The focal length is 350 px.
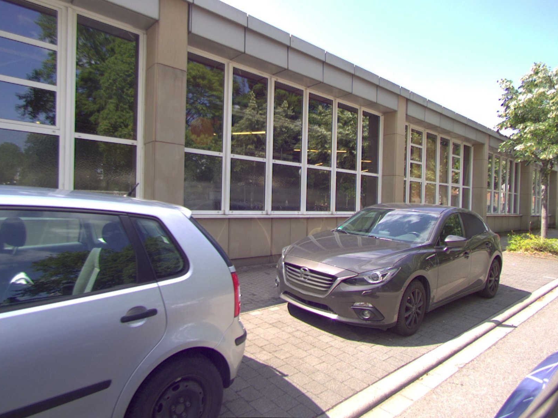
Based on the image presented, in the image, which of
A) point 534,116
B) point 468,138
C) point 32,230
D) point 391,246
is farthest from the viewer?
point 468,138

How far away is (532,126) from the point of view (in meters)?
9.79

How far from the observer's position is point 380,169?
11086 millimetres

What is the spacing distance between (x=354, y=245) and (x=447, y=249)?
1275 millimetres

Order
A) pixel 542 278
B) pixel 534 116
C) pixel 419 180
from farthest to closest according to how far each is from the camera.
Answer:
pixel 419 180, pixel 534 116, pixel 542 278

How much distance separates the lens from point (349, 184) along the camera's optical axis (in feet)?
33.5

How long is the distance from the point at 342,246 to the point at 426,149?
10.2 metres

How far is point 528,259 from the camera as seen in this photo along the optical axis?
33.0ft

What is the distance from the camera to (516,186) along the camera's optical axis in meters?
20.7

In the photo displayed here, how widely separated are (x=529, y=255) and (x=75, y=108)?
485 inches

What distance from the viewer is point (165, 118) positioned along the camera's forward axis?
18.5 ft

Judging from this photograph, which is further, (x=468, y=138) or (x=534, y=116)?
(x=468, y=138)

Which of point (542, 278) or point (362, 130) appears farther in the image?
point (362, 130)

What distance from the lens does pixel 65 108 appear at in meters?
5.08

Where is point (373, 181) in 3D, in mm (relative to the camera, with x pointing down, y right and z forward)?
(-856, 3002, 11240)

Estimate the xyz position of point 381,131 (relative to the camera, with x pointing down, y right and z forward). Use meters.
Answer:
(-2.33, 3.18, 11.03)

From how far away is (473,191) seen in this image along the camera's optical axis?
1628 cm

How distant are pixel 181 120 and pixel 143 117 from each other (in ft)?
2.22

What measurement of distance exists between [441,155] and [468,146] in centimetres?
358

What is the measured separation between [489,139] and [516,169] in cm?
610

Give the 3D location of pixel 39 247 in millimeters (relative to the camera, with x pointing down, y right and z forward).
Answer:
(281, -1799, 2511)

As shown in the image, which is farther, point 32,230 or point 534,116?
point 534,116

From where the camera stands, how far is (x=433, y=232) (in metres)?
4.62
